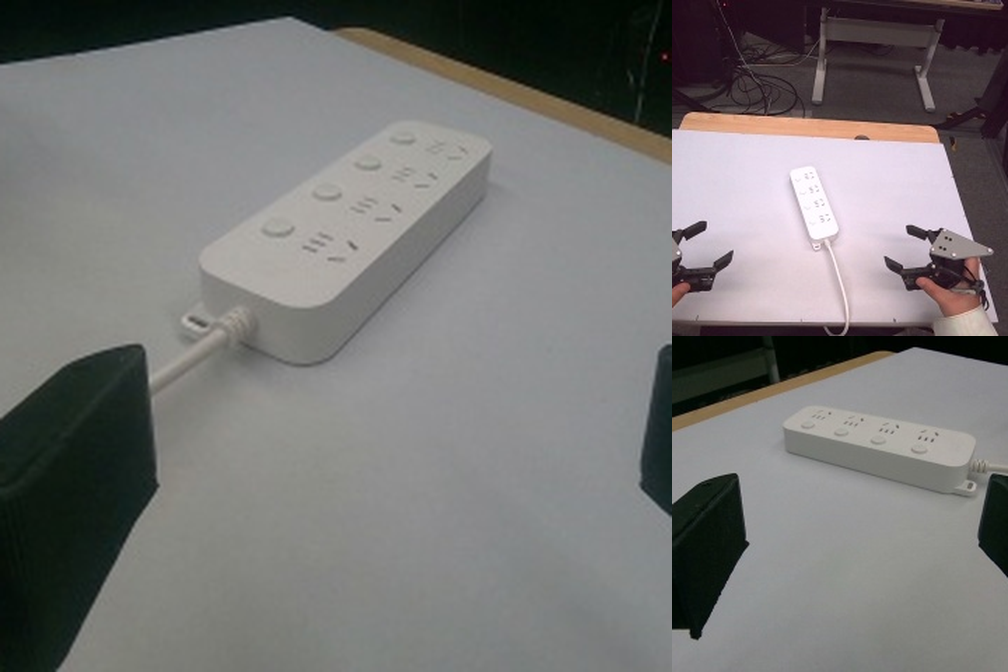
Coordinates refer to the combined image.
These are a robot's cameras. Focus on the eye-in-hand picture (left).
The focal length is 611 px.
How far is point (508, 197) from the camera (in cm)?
38.4
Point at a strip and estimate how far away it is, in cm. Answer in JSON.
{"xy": [348, 236], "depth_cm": 28.1}
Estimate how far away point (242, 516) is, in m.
0.20
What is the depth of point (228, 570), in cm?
19.0
